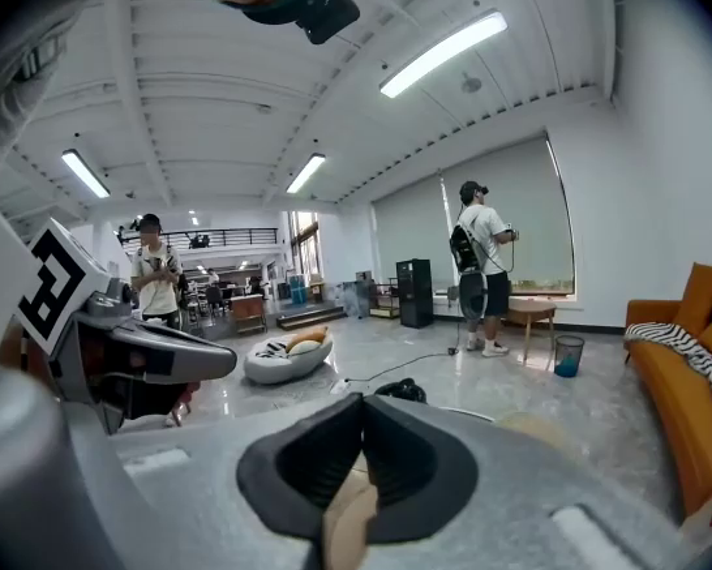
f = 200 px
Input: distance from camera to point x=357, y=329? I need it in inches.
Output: Maybe 131.4 in.
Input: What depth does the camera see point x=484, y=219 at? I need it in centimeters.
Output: 149.7 cm, roughly.
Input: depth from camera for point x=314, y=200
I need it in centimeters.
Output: Roughly 464.3 cm from the viewpoint.
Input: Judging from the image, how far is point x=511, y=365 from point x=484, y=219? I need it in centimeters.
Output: Roughly 129.7 cm in a straight line.
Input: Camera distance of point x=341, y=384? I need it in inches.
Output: 59.2 in or so.
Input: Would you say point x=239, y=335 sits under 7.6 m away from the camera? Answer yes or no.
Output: Yes
